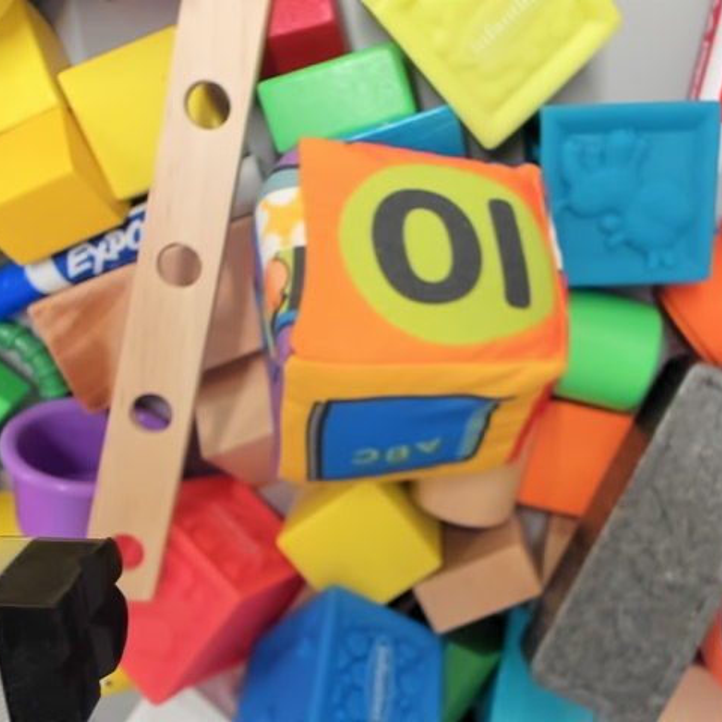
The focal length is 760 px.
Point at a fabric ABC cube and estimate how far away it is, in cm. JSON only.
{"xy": [426, 357], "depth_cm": 18.8}
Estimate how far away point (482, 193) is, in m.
0.221
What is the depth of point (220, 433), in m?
0.289
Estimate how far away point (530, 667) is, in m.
0.270
